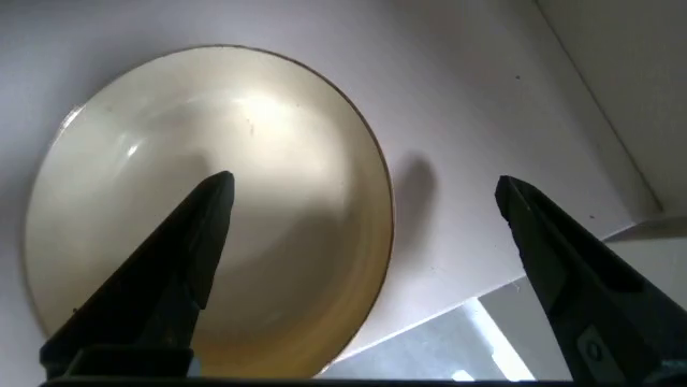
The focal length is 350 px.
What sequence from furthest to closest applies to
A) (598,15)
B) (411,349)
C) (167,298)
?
(411,349) > (598,15) > (167,298)

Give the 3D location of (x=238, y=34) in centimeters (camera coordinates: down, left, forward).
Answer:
(-7.8, 5.2, 17.4)

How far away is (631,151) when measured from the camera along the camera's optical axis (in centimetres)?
15.4

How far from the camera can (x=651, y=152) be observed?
146 millimetres

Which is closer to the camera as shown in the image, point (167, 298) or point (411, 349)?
point (167, 298)

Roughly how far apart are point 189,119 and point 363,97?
83 mm

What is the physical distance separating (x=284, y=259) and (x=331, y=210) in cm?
3.1

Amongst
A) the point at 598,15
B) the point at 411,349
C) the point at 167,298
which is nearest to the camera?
the point at 167,298

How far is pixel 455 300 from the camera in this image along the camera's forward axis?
5.73 inches

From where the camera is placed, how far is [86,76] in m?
0.171

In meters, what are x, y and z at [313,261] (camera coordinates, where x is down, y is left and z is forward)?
(0.031, 0.013, 0.157)

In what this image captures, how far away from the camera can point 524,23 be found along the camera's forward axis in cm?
17.2

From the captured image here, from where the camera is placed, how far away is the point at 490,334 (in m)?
0.513

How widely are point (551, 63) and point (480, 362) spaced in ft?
1.536

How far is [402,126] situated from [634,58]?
0.308 ft

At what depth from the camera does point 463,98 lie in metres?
0.165

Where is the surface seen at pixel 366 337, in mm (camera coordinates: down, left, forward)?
(60, -10, 145)

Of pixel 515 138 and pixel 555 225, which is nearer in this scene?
pixel 555 225

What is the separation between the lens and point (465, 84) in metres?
0.166

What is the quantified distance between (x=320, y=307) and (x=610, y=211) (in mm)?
132

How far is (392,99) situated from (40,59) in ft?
0.572

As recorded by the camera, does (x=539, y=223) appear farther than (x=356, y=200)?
No

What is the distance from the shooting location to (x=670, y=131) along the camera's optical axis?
5.33 inches
